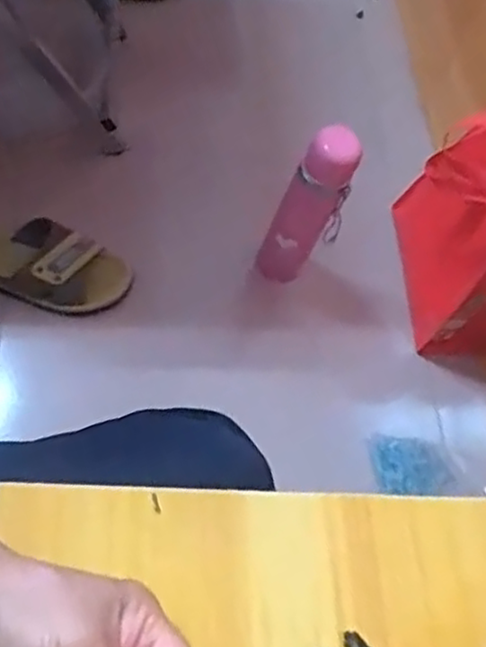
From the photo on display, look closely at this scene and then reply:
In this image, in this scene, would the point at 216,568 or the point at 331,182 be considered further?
the point at 331,182

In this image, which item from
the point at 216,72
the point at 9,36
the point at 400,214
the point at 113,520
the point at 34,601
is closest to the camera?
the point at 34,601

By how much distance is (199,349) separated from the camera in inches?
38.43

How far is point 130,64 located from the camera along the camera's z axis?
1.189 meters

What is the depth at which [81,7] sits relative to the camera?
44.94 inches

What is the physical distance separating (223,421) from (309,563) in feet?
0.557

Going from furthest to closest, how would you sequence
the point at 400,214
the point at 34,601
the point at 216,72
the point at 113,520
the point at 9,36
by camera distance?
the point at 216,72 → the point at 400,214 → the point at 9,36 → the point at 113,520 → the point at 34,601

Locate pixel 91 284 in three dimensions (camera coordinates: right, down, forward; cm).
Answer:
(-21.3, -5.5, 94.8)

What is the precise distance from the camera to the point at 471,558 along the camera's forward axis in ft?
1.352

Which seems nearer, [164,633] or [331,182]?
[164,633]

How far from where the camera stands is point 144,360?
3.172ft

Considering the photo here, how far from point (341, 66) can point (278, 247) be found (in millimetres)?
603

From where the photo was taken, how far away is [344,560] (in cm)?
39.6

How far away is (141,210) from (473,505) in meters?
1.080

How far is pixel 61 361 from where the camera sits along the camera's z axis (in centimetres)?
94.8

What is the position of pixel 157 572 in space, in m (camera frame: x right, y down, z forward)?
(-0.046, 0.127, 0.373)

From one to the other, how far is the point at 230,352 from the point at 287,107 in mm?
654

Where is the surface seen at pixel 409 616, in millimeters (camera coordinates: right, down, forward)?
(83, 149, 397)

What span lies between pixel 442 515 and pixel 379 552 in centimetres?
4.3

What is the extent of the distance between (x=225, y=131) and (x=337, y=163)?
24.35 inches

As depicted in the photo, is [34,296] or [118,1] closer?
[34,296]

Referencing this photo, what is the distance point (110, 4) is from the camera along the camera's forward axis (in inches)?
44.50

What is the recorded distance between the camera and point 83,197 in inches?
51.67
